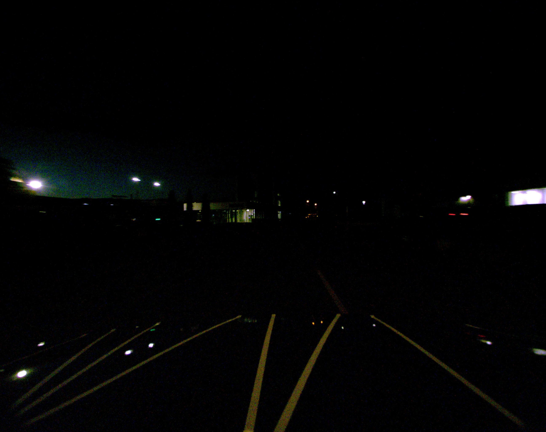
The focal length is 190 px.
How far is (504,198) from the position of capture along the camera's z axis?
75.5 feet

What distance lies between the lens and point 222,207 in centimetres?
4307

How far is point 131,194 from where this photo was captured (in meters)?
63.9

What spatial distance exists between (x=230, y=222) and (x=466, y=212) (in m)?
39.4

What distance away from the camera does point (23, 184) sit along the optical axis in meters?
16.2

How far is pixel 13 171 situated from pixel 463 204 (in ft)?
184

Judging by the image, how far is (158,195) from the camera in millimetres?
35759

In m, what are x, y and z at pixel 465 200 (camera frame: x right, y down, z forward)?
(32.06, -2.91, 32.11)

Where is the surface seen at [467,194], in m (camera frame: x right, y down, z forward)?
(39.51, -4.75, 39.12)

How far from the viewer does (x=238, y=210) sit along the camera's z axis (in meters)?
47.1

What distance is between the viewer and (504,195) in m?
23.0

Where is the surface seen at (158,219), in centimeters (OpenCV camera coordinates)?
(-1271, 10, 2117)

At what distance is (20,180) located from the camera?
15.9 meters

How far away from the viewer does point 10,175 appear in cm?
1535
